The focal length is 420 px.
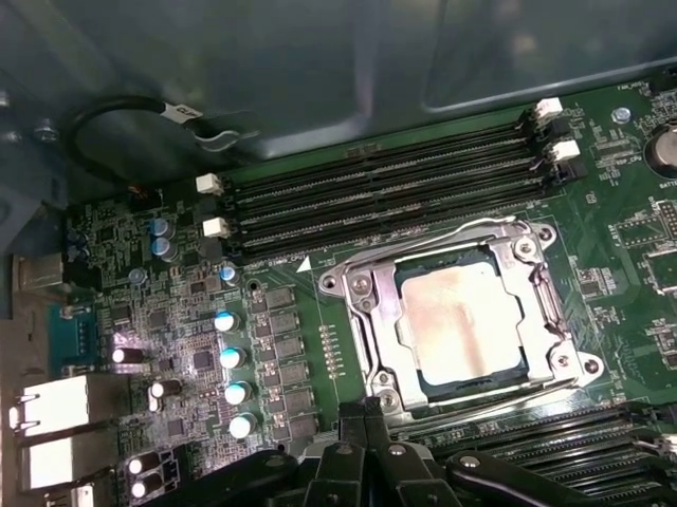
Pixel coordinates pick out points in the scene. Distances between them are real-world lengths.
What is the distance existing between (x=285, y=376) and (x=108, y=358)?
7.7 cm

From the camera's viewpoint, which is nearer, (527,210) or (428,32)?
(428,32)

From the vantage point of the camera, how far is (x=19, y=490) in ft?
0.45

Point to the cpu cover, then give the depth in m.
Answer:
(384,316), 0.168 m

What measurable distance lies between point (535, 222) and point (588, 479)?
0.10 m

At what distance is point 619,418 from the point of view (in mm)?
157

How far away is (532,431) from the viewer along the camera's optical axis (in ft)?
0.52

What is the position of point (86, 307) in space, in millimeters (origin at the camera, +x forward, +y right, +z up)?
(180, -108, -22)

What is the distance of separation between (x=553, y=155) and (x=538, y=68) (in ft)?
0.12

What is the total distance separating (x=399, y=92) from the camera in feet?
0.56

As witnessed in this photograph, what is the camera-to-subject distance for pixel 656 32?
168 mm

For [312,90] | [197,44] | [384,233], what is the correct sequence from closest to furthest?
[197,44], [312,90], [384,233]

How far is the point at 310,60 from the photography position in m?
0.14

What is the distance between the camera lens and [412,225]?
0.18 metres

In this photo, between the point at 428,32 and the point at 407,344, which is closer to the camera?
the point at 428,32

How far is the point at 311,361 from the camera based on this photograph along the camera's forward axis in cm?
17.1

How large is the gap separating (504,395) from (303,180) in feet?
0.40

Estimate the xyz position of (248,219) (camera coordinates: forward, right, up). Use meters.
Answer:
(0.186, -0.039, 0.017)
